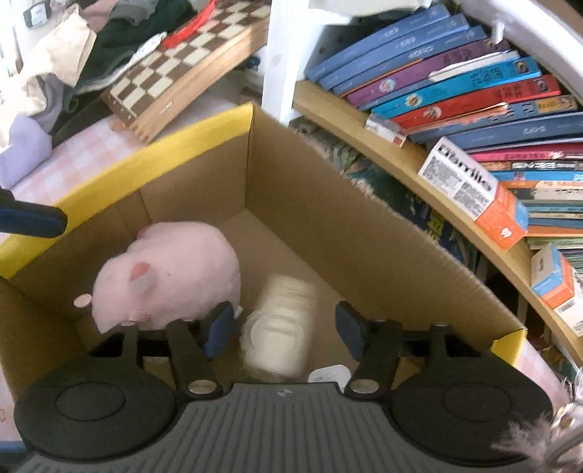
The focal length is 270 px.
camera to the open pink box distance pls not in the image
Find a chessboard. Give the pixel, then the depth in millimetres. (181,66), 283 millimetres
